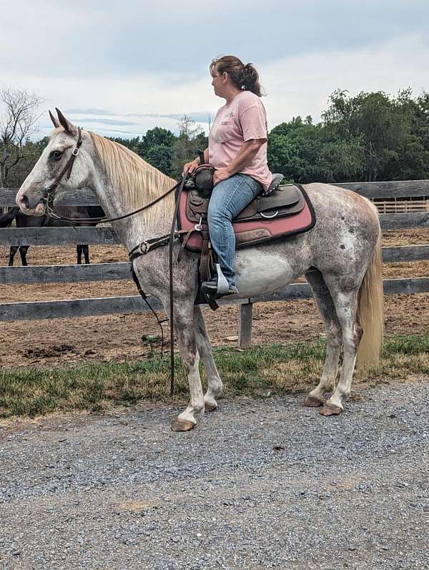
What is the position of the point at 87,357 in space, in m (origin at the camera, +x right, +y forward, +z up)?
(-1.54, 6.41, -0.89)

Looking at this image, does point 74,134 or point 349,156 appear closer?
point 74,134

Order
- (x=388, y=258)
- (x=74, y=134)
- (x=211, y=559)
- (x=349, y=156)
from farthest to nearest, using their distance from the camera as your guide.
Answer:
(x=349, y=156) > (x=388, y=258) > (x=74, y=134) > (x=211, y=559)

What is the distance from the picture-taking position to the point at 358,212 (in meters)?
4.53

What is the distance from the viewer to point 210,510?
297cm

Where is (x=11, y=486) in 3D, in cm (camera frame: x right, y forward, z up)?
(-128, 331, -127)

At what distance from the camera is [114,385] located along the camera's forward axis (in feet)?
16.5

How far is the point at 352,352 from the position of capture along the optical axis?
4.67 m

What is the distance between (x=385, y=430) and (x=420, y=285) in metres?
3.55

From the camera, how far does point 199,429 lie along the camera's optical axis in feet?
13.8

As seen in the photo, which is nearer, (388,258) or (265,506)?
(265,506)

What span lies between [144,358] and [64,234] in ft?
5.76

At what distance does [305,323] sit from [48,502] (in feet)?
17.1

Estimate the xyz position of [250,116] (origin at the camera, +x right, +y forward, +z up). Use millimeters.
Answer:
(271, 3969, 1269)

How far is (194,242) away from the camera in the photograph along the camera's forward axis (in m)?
4.14

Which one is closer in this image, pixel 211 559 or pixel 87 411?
pixel 211 559

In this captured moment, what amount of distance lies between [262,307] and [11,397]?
482 centimetres

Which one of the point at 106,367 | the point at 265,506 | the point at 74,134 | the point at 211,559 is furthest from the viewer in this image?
the point at 106,367

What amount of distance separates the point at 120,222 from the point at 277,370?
223 cm

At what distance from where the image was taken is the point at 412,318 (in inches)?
309

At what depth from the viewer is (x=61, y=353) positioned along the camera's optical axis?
21.7 ft

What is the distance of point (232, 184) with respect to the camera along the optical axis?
4.10 metres

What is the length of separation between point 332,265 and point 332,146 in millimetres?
58463
